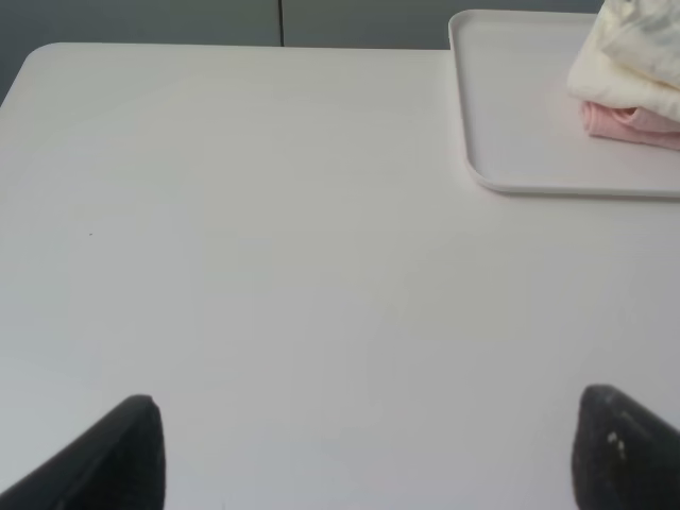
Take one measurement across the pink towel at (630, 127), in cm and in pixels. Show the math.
Real size ≈ 2.7 cm
Edge pixels: (628, 140), (633, 109)
Size in the image = √((633 − 628)² + (140 − 109)²) = 31 px
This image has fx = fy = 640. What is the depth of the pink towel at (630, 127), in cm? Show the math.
Distance = focal length × real size / size in the image = 640 × 2.7 / 31 = 55.7 cm
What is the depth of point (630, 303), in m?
0.460
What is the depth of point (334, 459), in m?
0.379
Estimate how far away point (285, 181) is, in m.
0.532
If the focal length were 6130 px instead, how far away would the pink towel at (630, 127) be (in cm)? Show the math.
Distance = focal length × real size / size in the image = 6130 × 2.7 / 31 = 533.9 cm
